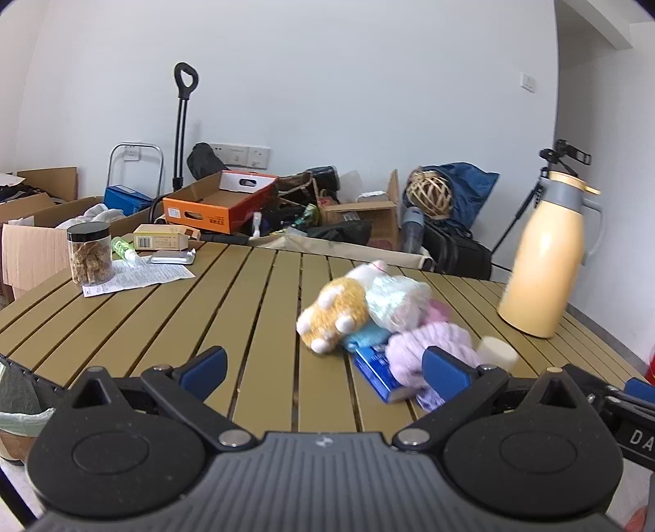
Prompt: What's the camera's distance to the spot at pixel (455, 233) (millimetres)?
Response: It's roughly 1096mm from the lens.

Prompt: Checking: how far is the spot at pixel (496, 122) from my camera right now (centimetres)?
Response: About 116.0cm from the camera.

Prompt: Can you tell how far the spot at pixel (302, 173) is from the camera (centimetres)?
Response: Maybe 114.4cm.

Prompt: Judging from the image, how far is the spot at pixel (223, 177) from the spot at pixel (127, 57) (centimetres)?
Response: ~86.4cm

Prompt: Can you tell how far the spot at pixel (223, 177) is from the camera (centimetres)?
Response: It's roughly 103.5cm from the lens.

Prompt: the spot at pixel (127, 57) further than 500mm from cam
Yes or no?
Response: Yes.

